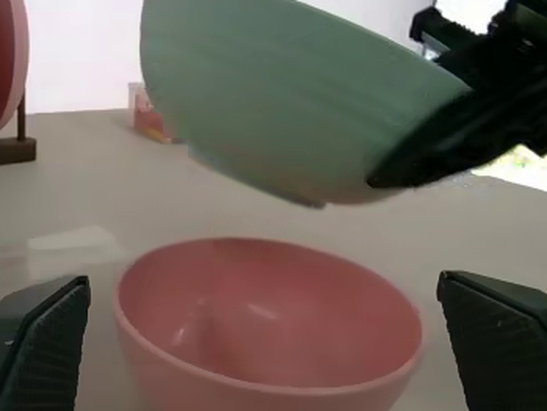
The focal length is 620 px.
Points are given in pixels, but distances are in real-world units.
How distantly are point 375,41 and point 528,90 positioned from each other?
0.06m

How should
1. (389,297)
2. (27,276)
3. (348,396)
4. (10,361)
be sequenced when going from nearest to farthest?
(10,361)
(348,396)
(389,297)
(27,276)

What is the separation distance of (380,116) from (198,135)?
7.3 cm

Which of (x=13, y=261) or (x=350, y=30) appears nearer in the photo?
(x=350, y=30)

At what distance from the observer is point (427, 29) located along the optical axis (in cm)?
30.7

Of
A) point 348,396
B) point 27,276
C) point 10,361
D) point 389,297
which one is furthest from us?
point 27,276

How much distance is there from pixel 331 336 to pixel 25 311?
239 mm

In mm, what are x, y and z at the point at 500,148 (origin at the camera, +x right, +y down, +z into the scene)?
(79, -20, 229)

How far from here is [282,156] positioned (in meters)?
0.24

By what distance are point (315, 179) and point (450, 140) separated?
2.06 inches

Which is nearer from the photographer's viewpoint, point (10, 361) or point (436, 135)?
point (10, 361)

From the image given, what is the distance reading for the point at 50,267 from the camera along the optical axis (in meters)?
0.38

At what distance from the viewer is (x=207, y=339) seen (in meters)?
0.30

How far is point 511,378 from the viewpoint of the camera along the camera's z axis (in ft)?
0.27

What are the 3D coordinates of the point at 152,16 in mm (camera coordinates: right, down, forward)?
(-48, -74, 246)

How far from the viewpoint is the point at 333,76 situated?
216 millimetres

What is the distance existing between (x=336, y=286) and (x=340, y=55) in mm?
129

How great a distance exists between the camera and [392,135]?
8.93 inches

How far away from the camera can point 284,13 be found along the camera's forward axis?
212 mm

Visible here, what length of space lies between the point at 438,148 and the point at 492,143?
2.0 centimetres

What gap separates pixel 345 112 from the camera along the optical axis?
222mm

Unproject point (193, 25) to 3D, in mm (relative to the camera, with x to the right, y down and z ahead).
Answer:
(-29, -66, 230)
